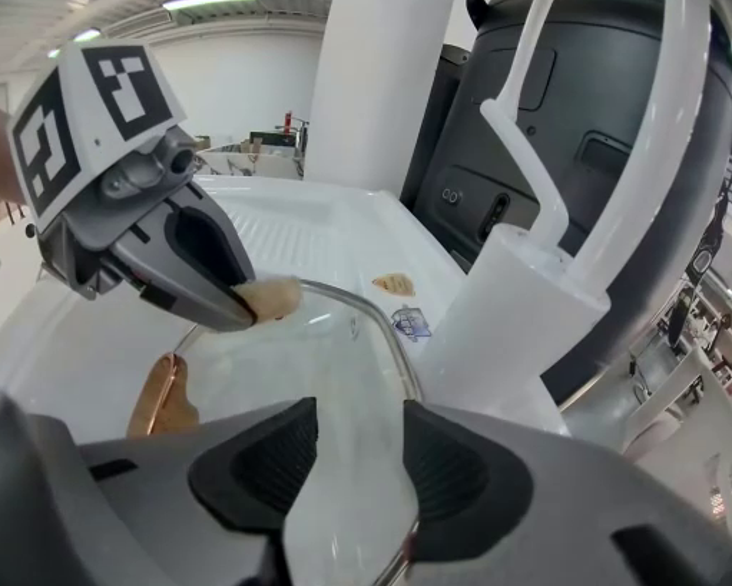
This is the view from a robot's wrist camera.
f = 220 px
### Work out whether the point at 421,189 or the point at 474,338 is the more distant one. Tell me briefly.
It's the point at 421,189.

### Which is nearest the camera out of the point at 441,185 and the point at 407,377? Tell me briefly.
The point at 407,377 sits closer.

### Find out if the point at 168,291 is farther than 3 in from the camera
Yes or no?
yes

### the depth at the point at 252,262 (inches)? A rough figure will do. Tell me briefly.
Close to 11 in.

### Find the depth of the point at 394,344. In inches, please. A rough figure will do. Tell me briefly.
Around 6 in.

